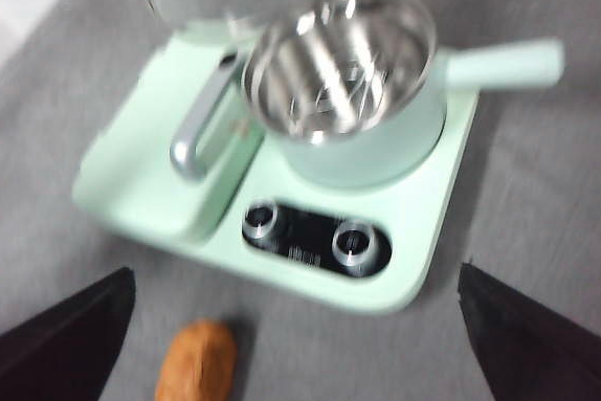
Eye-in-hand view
Query: can u tell if the orange-brown potato is left or right of gripper
Result: Left, I think.
Query: What is the projected distance from the fingertips to the orange-brown potato along the approach direction in centimeters?
Result: The orange-brown potato: 17.4 cm.
